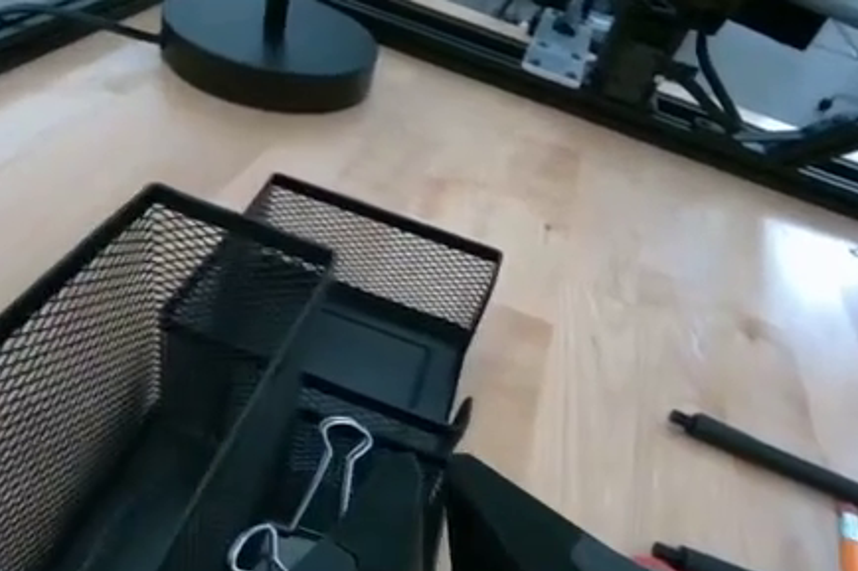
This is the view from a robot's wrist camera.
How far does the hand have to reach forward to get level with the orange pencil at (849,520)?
Around 12.3 centimeters forward.
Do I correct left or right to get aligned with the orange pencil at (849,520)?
Right, I think.
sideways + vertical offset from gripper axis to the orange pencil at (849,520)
You'd move 18.3 centimeters right and 9.2 centimeters down.
